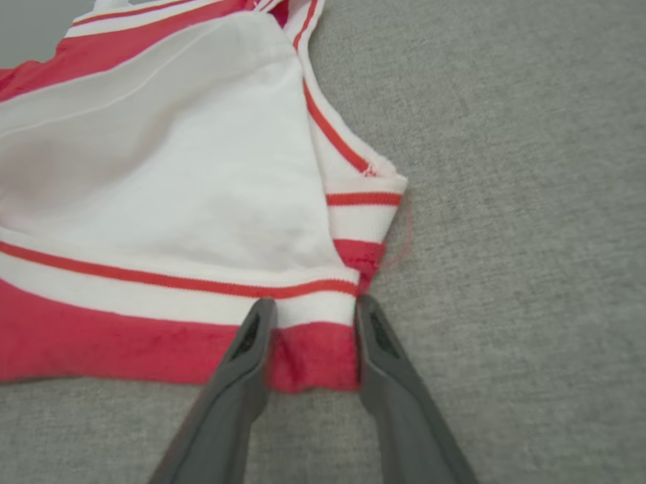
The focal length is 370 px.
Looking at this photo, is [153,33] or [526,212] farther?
[153,33]

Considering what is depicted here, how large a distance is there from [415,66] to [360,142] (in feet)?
0.16

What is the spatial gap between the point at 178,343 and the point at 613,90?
0.500 ft

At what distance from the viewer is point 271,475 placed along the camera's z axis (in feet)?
0.26

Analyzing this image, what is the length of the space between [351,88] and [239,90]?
0.141 feet

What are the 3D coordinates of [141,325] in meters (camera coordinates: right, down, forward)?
(-0.052, 0.024, 0.101)

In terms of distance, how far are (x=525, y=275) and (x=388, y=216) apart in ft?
0.12

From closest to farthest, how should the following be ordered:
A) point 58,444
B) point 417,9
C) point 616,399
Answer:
point 616,399 → point 58,444 → point 417,9

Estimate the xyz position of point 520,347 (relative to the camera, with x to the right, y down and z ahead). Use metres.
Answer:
(0.045, 0.024, 0.083)

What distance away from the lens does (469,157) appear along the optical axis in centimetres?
11.6

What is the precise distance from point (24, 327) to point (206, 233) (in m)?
0.07

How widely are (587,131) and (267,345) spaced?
0.365 ft

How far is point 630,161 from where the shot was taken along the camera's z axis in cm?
10.4

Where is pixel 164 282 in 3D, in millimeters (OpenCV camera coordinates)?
(-47, 12, 106)

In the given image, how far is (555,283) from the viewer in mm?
90

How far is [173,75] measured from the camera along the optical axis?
0.13 m

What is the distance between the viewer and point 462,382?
8.2cm

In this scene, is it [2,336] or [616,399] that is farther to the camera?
[2,336]

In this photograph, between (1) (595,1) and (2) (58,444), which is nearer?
(2) (58,444)

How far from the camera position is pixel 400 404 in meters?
0.06

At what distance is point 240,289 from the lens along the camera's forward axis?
0.10 metres

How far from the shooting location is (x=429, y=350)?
0.285 ft

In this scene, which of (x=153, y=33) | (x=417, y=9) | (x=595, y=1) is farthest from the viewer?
(x=153, y=33)
